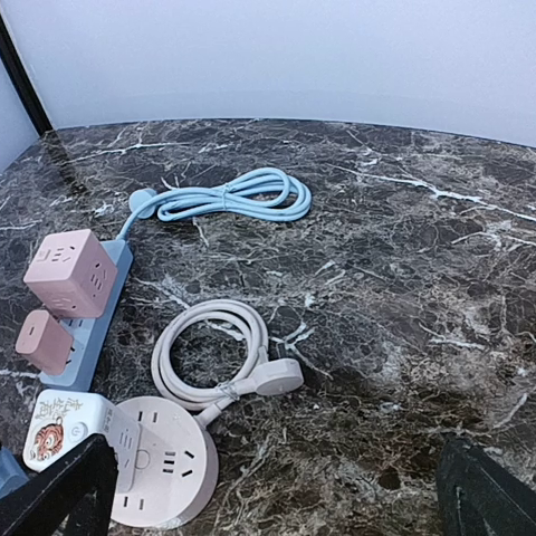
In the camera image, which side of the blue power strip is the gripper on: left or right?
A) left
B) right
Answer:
B)
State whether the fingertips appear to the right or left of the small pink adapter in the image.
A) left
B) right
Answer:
B)
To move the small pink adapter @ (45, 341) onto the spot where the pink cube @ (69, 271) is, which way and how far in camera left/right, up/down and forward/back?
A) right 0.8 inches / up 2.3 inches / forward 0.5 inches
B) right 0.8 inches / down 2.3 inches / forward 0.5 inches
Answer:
A)
